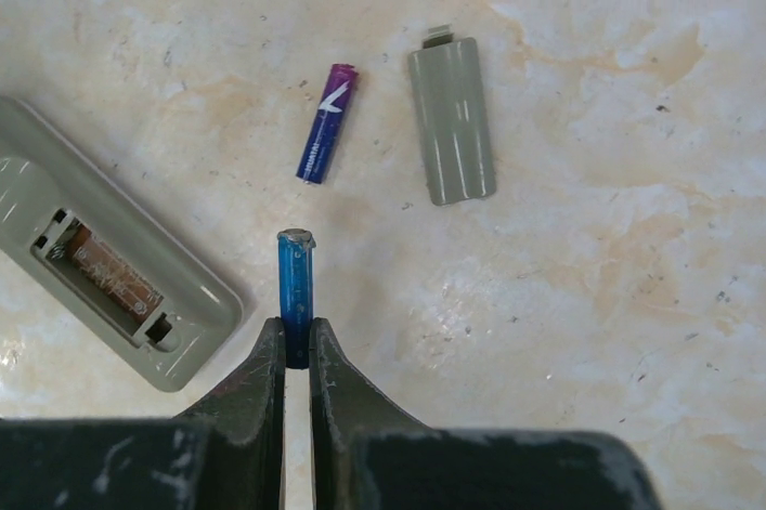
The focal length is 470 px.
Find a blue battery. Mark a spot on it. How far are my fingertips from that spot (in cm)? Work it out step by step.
Where the fingertips would meet: at (301, 327), depth ≈ 14.9 cm
Blue battery: at (341, 80), depth ≈ 16.6 cm
Forward = object depth − fingertip depth = 16.6 − 14.9 = 1.7 cm
Right of the fingertips ≈ 1.4 cm
Down from the fingertips ≈ -8.5 cm
Distance = √(forward² + right² + down²) = √(1.7² + 1.4² + (-8.5)²) = 8.8 cm
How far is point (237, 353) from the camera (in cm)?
19.5
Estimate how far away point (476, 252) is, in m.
0.180
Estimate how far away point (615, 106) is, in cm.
16.6
